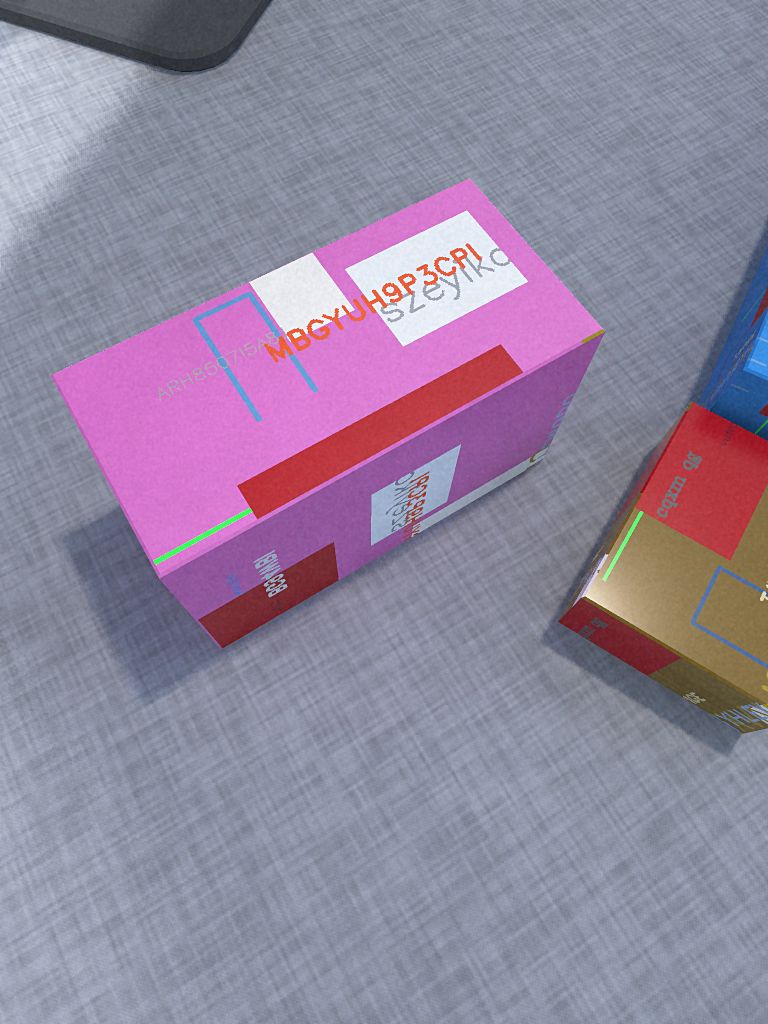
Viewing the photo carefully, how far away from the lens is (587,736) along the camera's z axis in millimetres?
238

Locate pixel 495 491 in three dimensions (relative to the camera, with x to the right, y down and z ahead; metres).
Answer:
(0.041, -0.008, 0.271)

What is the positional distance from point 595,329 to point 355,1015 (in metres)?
0.203

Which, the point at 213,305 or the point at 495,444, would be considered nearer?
the point at 213,305

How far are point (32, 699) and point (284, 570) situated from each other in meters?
0.098

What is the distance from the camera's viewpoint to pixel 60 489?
0.879 feet

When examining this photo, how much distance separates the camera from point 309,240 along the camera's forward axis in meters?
0.314

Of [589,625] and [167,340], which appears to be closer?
[167,340]

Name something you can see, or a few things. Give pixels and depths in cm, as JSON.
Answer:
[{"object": "box", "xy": [333, 406], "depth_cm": 19.1}]

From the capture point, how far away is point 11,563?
257 millimetres

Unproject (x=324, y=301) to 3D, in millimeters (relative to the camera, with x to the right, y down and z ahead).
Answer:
(-16, -58, 204)

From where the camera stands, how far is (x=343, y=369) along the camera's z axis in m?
0.195

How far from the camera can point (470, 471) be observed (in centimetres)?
23.8

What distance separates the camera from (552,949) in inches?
8.48

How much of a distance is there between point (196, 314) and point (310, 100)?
0.202m

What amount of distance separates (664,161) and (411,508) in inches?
8.74

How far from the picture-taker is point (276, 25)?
14.40 inches

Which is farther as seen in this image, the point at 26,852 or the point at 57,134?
the point at 57,134
